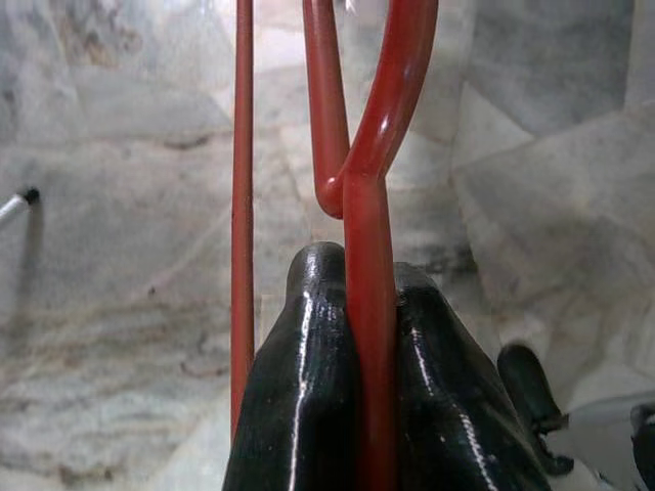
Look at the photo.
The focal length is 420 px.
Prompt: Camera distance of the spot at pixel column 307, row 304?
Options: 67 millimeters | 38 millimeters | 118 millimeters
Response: 67 millimeters

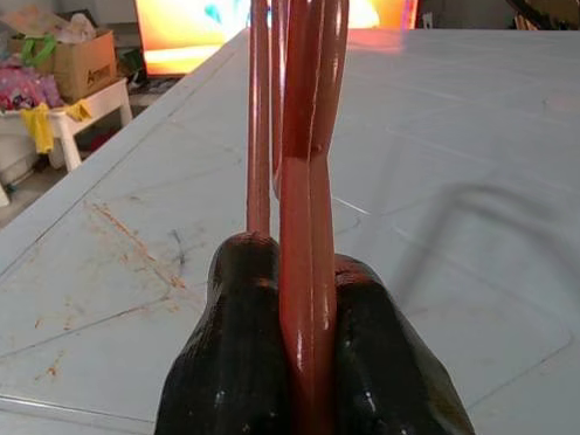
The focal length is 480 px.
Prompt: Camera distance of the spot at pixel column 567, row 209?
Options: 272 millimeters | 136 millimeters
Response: 272 millimeters

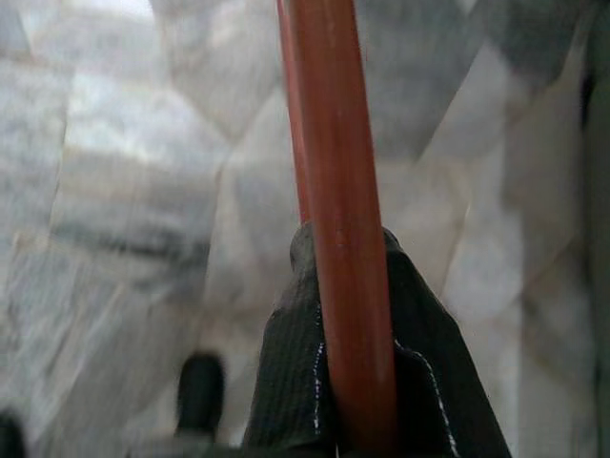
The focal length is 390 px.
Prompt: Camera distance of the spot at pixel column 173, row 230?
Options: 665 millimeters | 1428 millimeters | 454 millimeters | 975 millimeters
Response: 665 millimeters

